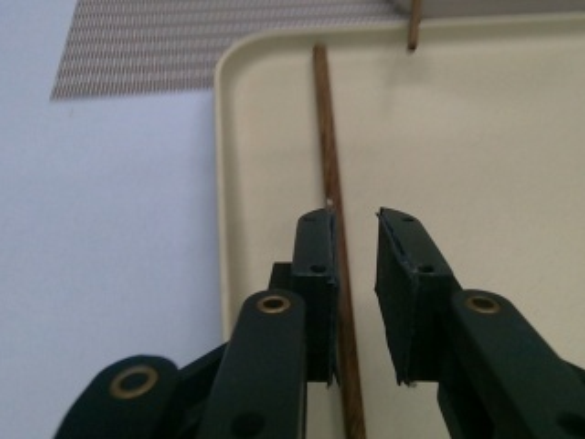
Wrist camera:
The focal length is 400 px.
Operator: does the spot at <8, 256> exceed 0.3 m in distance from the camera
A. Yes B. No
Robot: B
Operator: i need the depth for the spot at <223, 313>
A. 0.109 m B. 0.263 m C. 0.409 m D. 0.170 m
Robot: A
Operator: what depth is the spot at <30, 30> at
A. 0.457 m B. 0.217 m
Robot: B
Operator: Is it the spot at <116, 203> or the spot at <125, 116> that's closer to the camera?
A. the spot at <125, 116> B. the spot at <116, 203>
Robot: B
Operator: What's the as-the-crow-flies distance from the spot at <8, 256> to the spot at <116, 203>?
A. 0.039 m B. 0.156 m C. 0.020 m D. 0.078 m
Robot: A
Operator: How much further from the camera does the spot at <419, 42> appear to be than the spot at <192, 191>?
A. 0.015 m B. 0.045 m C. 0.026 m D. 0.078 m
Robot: B
